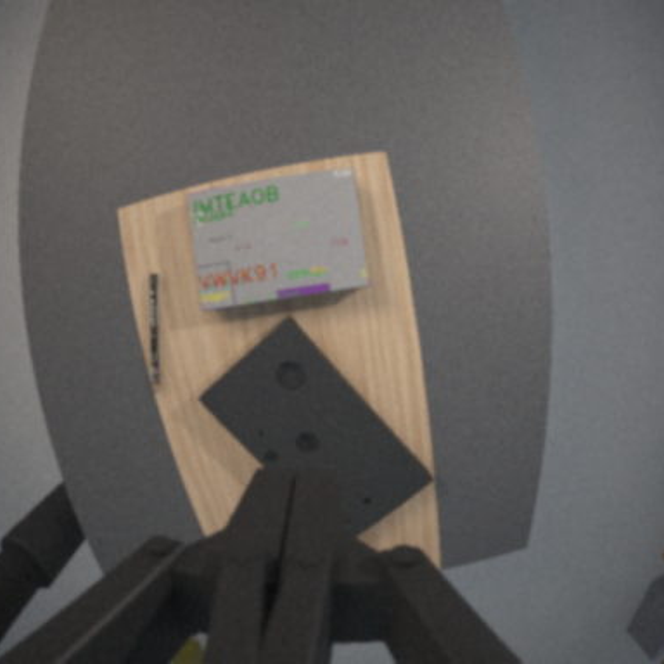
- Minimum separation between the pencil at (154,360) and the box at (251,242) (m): 0.040
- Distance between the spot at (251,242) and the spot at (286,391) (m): 0.117
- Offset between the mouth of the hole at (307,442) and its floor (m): 0.007
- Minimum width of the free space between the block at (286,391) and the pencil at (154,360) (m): 0.040
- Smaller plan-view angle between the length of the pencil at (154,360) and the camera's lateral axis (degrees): 88
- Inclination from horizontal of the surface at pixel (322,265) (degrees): 0
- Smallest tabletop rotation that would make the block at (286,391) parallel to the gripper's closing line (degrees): 50
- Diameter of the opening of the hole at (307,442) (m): 0.019
